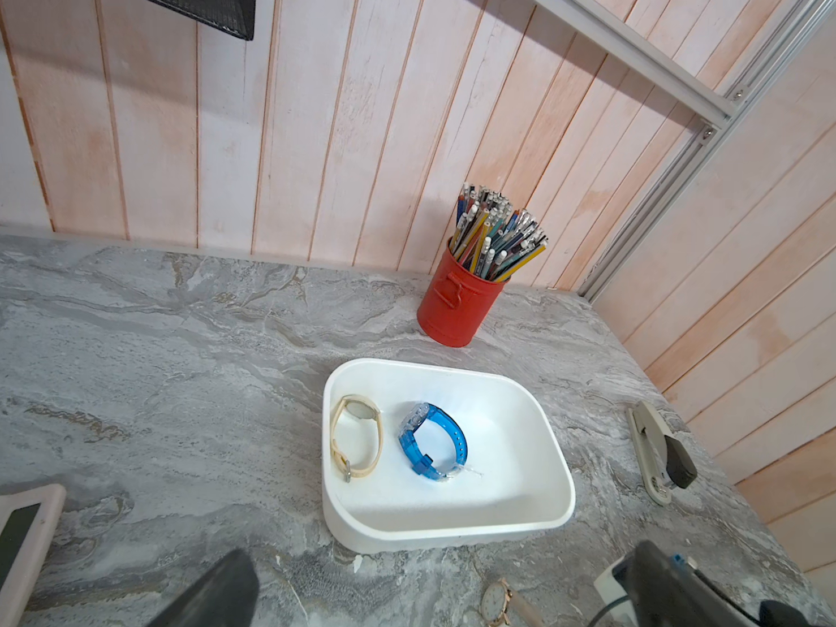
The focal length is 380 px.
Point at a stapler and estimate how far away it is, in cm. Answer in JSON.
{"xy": [653, 436], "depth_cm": 54.3}
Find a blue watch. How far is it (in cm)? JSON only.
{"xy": [426, 411], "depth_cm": 39.7}
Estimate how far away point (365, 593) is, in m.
0.300
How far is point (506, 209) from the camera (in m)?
0.434
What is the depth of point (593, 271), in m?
0.849
